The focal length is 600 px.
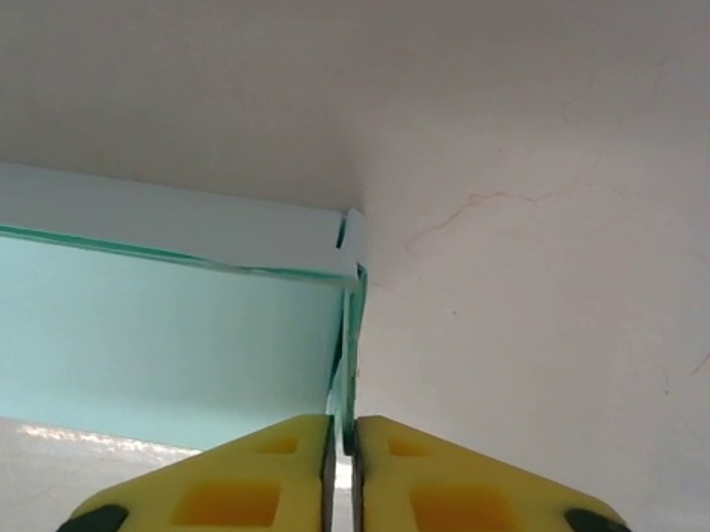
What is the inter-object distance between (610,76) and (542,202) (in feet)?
0.162

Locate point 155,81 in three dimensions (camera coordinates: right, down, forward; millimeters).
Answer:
(-70, -65, 205)

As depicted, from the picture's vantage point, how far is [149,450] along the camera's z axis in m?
0.226

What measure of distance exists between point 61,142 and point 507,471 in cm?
19.5

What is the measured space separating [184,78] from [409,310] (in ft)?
0.378

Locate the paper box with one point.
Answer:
(96, 323)

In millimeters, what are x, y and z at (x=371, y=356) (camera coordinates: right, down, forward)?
(6, 33, 221)

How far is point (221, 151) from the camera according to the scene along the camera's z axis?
20.9cm

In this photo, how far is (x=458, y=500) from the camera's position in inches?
2.91

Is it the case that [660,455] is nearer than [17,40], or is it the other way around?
[17,40]

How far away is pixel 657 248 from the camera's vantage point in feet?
0.707

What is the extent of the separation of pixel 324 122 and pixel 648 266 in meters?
0.127

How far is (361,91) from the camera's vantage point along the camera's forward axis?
206mm

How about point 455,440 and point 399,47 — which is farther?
point 455,440

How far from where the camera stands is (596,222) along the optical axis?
0.214 meters

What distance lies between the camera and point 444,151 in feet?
0.687

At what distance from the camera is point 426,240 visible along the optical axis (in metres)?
0.214

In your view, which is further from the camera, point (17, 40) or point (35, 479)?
point (35, 479)
